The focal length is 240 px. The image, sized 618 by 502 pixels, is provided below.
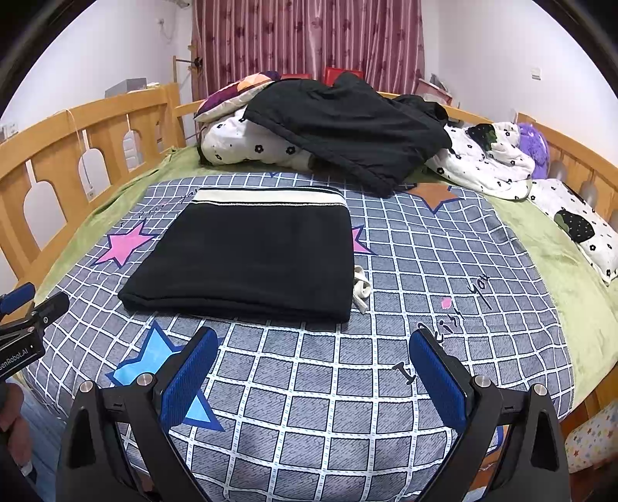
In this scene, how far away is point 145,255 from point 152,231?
0.306ft

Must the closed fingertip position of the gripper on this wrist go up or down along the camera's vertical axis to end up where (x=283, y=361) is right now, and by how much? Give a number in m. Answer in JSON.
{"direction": "down", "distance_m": 0.069}

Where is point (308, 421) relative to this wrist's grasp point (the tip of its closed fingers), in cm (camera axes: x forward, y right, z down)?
(5.8, -0.6, 11.1)

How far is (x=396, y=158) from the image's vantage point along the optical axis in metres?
0.51

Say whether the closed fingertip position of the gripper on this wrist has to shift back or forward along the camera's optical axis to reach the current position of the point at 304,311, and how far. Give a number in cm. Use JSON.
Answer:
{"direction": "forward", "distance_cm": 12.7}

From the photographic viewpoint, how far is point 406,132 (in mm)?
498

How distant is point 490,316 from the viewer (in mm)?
270

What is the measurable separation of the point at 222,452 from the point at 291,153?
0.69 metres

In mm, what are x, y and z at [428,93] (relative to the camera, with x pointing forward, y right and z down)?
(1591, 1069, -1564)

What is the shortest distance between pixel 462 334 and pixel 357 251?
0.691ft

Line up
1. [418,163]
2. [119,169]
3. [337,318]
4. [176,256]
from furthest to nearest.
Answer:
[119,169] → [418,163] → [176,256] → [337,318]

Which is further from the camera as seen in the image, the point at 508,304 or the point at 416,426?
the point at 508,304

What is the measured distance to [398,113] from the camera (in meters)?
0.50

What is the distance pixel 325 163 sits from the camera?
649mm

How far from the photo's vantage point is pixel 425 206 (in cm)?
51.8

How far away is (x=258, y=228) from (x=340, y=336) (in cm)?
20.2

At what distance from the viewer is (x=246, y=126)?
1.983 feet

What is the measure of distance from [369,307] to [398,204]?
0.31 meters

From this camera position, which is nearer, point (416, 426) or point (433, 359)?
point (433, 359)

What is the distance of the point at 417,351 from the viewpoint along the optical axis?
0.318 feet

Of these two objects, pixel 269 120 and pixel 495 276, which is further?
pixel 269 120

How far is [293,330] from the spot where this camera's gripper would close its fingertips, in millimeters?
150

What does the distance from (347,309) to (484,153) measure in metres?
1.07

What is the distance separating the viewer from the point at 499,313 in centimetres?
27.1

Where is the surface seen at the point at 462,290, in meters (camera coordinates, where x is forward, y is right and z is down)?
(0.315, 0.230, 0.042)

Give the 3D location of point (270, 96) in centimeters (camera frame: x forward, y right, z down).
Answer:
(54.9, -12.2, -47.4)

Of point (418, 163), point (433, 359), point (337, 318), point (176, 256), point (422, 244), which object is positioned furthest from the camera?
point (418, 163)
